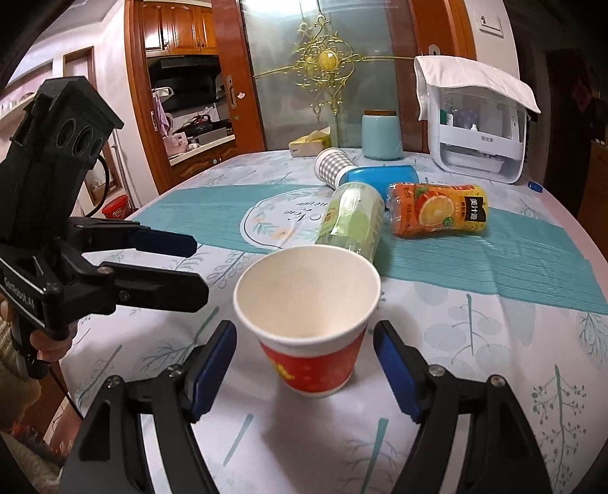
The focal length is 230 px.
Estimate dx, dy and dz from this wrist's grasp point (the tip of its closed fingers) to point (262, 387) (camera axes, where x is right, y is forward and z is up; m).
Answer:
(-0.030, 0.014, -0.051)

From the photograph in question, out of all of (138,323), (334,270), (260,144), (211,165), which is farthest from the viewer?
(211,165)

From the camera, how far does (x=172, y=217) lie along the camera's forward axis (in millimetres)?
427

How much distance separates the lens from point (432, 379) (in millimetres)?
69

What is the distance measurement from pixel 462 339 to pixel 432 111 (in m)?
0.515

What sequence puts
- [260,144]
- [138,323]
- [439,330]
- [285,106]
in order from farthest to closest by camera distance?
1. [260,144]
2. [285,106]
3. [138,323]
4. [439,330]

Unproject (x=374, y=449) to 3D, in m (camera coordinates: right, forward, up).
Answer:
(0.041, 0.099, -0.111)

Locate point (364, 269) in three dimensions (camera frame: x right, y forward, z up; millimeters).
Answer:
(31, 118, -4)

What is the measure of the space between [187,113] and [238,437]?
2.450 metres

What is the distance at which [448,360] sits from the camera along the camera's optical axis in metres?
0.136

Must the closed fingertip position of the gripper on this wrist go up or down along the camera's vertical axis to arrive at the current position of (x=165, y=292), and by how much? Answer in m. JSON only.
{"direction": "up", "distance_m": 0.024}

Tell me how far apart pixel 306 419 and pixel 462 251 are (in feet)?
0.781

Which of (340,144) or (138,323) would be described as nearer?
(138,323)

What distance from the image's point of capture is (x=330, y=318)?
142 mm

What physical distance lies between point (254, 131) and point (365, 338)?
0.900 meters

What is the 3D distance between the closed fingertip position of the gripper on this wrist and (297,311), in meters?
0.014

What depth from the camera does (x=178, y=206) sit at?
0.475m

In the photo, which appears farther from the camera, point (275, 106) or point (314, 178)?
point (275, 106)

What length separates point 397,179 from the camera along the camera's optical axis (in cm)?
28.4

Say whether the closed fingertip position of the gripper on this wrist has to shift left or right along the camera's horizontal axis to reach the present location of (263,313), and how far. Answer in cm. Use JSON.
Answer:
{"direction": "left", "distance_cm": 2.4}

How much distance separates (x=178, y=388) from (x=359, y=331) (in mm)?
76

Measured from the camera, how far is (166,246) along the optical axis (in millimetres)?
163

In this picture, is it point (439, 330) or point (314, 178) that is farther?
point (314, 178)

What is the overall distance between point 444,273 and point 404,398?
0.172 metres

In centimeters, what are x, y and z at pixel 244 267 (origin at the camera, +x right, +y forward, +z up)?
(-6.8, 25.6, -0.6)

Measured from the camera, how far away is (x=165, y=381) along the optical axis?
67 millimetres

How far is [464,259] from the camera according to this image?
215 mm
